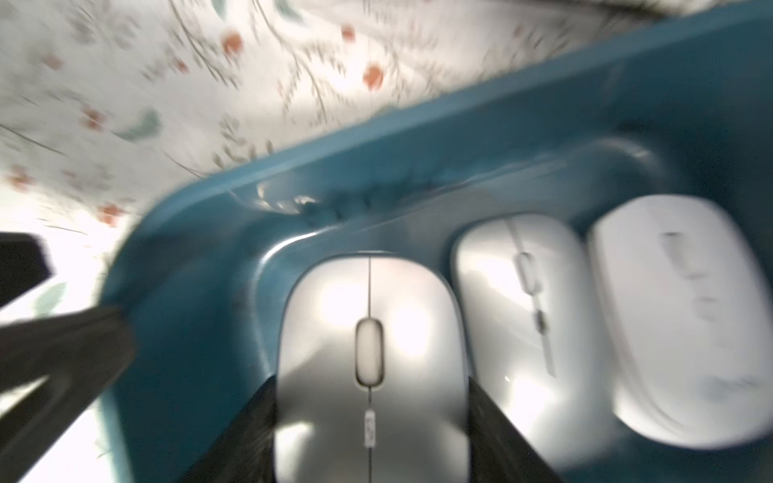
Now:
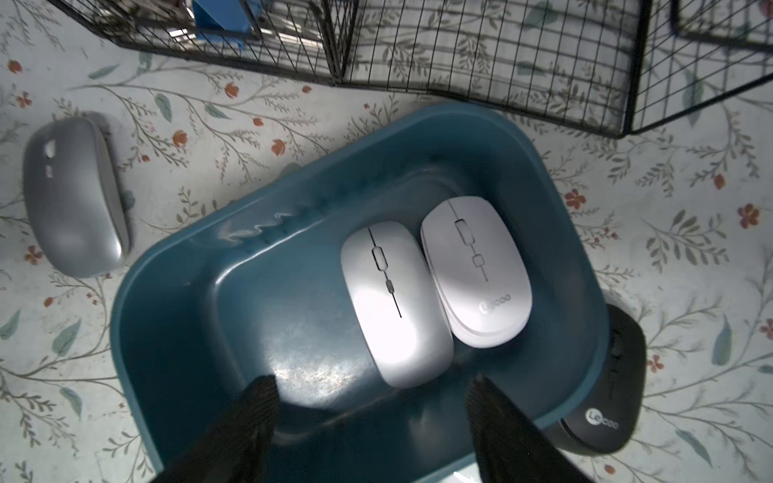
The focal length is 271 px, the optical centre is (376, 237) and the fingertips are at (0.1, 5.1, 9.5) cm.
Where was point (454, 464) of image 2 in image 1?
out of view
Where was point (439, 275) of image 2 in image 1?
[624, 319]
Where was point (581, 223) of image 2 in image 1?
out of view
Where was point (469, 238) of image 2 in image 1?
[694, 268]
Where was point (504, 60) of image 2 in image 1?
out of view
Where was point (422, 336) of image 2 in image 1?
[580, 412]
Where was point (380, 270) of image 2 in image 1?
[526, 292]
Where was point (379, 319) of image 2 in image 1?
[511, 369]
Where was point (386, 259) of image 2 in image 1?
[538, 275]
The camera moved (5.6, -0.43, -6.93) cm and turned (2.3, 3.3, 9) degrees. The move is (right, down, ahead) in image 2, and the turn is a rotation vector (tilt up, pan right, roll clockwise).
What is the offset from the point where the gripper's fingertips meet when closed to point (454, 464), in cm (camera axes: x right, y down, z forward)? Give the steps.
In image 1: out of view, so can't triangulate
Depth: about 14.6 cm
Right of the camera: about 4.2 cm
Down from the camera: about 11.4 cm
Offset = (right, down, depth) - fingertips = (4.2, 11.4, 14.6) - (0.1, 5.1, 9.5) = (4.1, 6.3, 5.1) cm
Between the fingers? no
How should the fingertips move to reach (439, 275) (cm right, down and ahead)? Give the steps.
In image 1: (624, 319)
Lens distortion: small
Corrected for the turn = (624, 319) rotated by (-2.3, -3.3, -9) degrees = (609, 289)
Shift in x = 609 - 439 = 170 px
Pixels from centre = 609 - 376 = 233 px
Depth = (focal length * move right - pixels from centre * move ahead) / shift = (271 * 5.6 - 233 * (-6.93)) / 170 = (1517.6 - (-1614.69)) / 170 = 3132.29 / 170 = 18.4 cm
Right of the camera: about 4.2 cm
Down from the camera: about 2.4 cm
Offset = (right, down, depth) - fingertips = (4.2, 2.4, 18.4) - (0.1, 5.1, 9.5) = (4.1, -2.7, 8.9) cm
Between the fingers? no
